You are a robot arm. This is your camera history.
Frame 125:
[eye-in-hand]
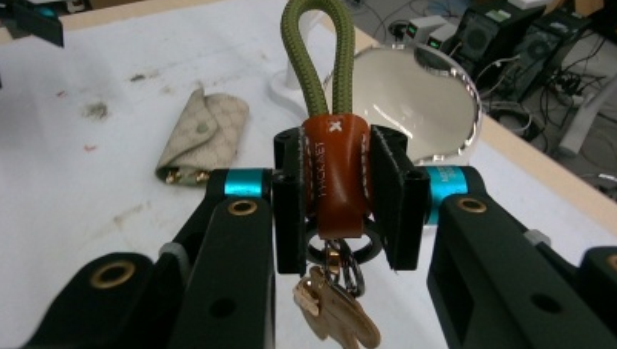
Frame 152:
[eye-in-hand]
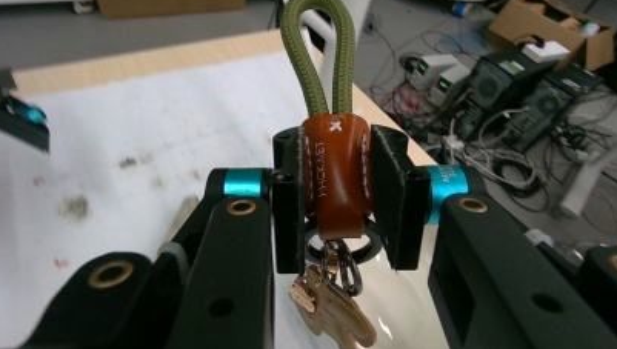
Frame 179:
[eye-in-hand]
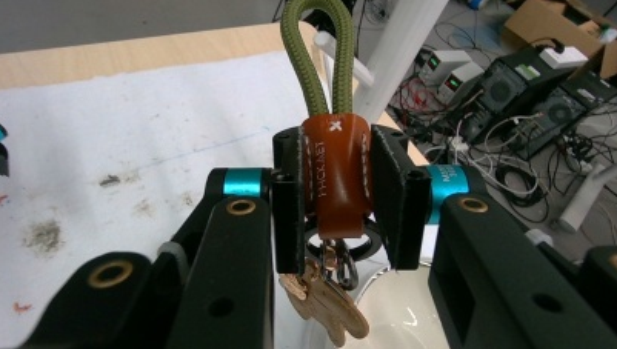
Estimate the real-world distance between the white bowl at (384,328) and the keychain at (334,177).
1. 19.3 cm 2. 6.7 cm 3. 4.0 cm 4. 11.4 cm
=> 1.
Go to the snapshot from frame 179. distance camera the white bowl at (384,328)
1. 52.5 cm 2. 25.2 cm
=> 2.
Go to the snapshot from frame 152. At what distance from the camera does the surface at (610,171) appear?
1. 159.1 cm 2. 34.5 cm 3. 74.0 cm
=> 1.
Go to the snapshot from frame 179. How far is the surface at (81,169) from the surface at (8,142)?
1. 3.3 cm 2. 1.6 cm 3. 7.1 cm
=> 3.
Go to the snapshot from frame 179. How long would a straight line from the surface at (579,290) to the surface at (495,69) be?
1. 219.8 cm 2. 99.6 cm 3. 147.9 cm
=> 3.
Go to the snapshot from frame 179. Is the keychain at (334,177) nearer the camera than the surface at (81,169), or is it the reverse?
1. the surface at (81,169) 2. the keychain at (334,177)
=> 2.
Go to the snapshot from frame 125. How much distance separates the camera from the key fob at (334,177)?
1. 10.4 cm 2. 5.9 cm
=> 1.
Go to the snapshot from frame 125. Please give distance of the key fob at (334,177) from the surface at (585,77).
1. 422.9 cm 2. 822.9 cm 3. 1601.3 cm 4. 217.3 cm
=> 4.
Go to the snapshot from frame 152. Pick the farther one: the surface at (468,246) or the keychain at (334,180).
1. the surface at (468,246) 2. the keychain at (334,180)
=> 2.
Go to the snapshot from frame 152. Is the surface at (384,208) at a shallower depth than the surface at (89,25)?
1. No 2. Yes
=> 2.
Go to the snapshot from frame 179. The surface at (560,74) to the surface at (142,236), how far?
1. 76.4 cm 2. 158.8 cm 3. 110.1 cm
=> 2.
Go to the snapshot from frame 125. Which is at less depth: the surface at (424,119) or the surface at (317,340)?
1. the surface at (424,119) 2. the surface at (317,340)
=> 2.
